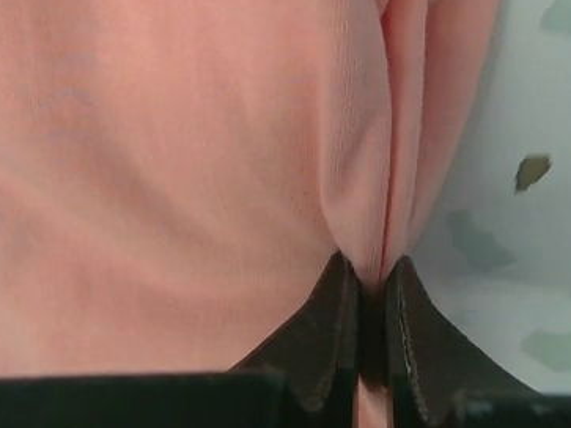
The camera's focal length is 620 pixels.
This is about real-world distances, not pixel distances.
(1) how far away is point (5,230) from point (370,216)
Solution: 0.107 meters
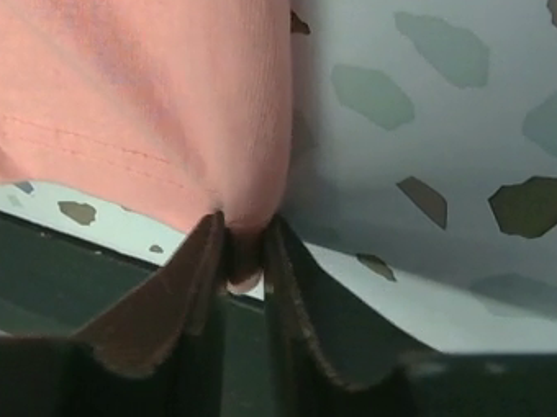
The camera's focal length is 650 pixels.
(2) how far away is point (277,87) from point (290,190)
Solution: 0.033 meters
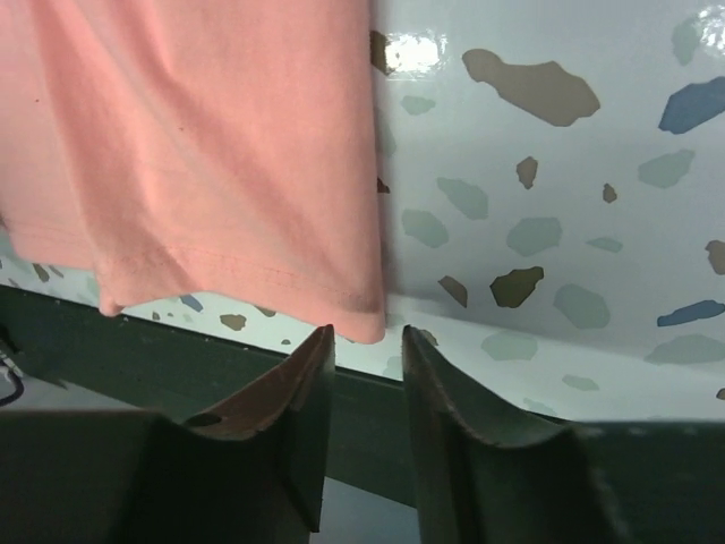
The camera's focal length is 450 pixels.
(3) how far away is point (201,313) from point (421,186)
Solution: 0.149 meters
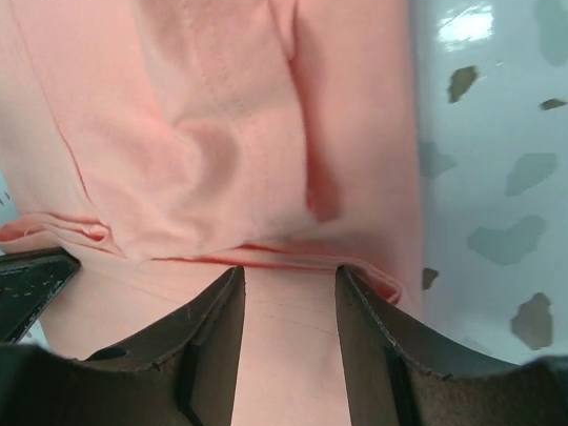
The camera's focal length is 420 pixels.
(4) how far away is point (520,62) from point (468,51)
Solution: 0.013 meters
